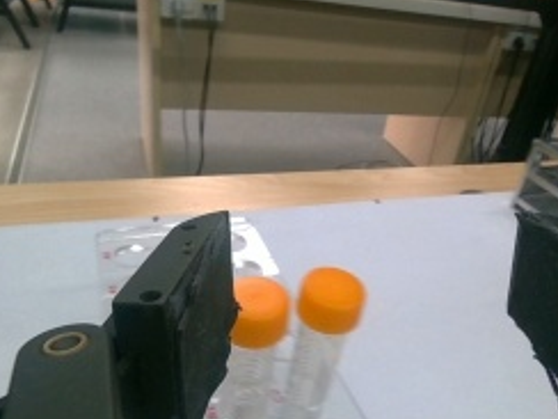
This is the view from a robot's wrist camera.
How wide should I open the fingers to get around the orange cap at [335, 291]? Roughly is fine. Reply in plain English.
Side to side, the width of the orange cap at [335, 291] is about 2 cm.
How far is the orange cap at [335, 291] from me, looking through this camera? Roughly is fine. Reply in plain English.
In camera coordinates, the orange cap at [335, 291] has a depth of 15 cm.
